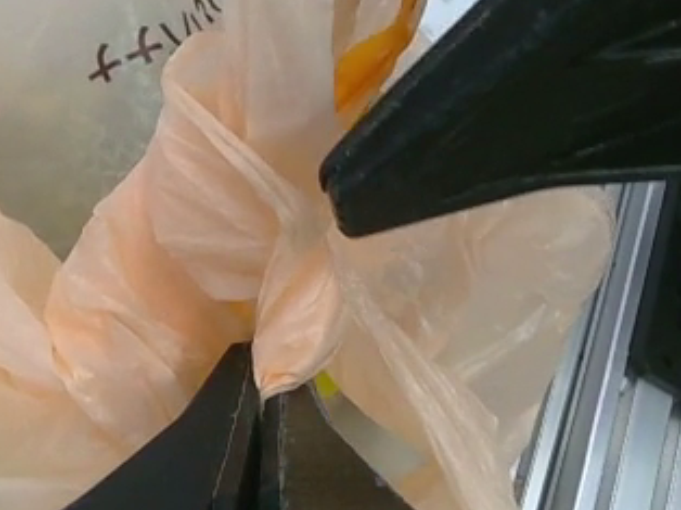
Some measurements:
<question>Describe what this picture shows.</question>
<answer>A close view of a thin, peach-coloured plastic bag with black gripper parts around it, and a greyish surface with dark handwritten marks behind.</answer>
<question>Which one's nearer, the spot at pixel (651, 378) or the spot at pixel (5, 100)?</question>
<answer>The spot at pixel (5, 100)</answer>
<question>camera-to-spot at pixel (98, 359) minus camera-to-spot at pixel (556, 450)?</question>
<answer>Approx. -25.0 centimetres</answer>
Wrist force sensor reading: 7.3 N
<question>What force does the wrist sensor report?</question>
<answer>7.3 N</answer>
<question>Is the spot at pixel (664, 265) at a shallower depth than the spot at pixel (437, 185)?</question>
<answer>No</answer>
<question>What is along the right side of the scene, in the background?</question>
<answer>Silvery metal rails</answer>
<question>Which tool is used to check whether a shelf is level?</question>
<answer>A spirit level</answer>
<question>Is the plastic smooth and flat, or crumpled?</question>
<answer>It is crumpled and bunched into folds.</answer>
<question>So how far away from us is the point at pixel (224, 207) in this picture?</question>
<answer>Approx. 12.9 centimetres</answer>
